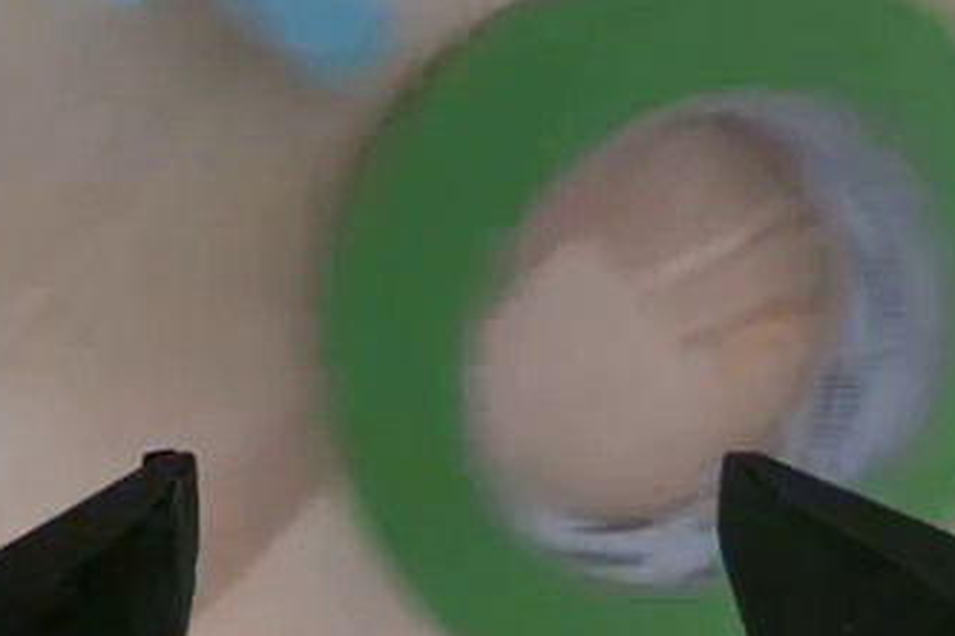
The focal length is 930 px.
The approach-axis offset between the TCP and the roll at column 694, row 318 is 0.064 metres.
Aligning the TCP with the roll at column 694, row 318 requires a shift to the right.
